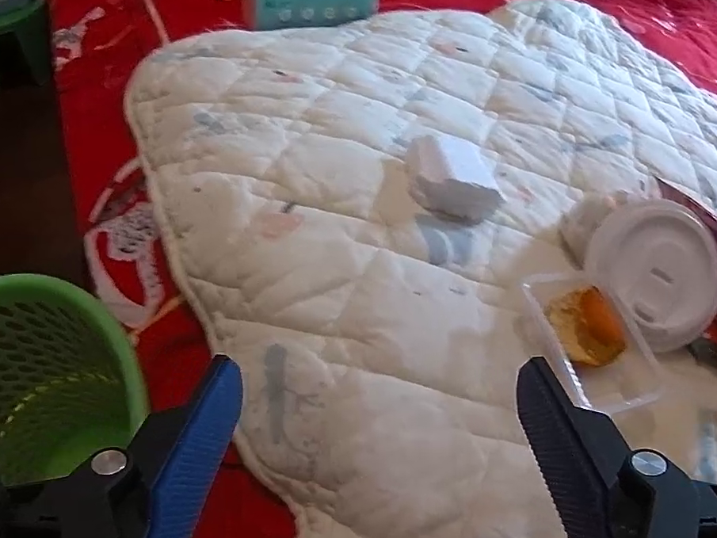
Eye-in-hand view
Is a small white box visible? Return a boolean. True
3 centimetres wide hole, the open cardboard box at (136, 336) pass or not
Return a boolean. Open cardboard box not visible
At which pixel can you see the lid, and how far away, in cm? (654, 272), 25.0 centimetres
